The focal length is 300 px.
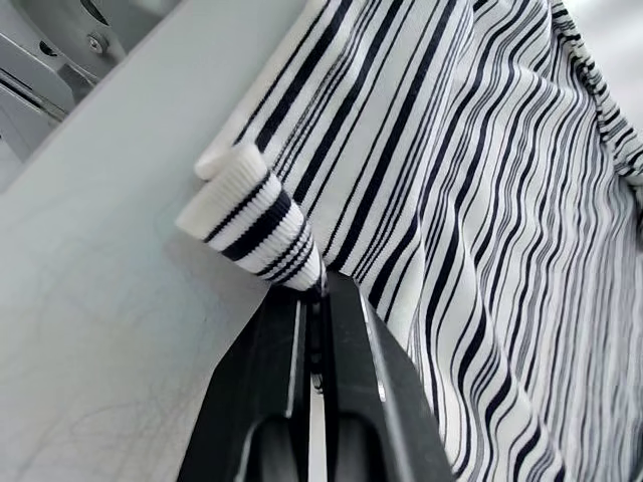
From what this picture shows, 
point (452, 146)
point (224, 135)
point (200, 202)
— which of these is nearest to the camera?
point (200, 202)

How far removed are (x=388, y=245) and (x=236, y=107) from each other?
2.51 inches

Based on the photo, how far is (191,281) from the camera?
0.288 ft

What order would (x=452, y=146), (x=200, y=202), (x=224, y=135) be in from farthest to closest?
1. (x=452, y=146)
2. (x=224, y=135)
3. (x=200, y=202)

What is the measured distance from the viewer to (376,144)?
4.17 inches

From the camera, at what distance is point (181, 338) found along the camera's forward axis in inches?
3.35

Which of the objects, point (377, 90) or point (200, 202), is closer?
point (200, 202)

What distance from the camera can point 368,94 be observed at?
4.21 inches

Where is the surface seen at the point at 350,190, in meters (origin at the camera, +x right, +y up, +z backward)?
(0.010, 0.023, -0.101)

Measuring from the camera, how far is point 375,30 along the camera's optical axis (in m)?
0.109

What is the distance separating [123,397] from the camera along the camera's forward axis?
8.0cm

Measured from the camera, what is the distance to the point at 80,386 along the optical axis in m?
0.078

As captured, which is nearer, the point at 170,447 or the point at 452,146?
the point at 170,447

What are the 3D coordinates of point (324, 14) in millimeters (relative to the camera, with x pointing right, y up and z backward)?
(2, 83, -104)

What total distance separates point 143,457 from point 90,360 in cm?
2.9

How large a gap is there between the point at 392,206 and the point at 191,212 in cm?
6.7

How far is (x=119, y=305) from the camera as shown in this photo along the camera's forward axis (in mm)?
81

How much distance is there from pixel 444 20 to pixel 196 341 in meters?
0.153

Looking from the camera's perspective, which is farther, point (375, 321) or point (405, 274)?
point (405, 274)

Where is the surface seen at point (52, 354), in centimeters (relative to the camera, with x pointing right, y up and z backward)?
(-6.8, -2.5, -7.7)

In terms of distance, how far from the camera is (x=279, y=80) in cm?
9.6

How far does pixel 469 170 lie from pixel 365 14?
0.078m
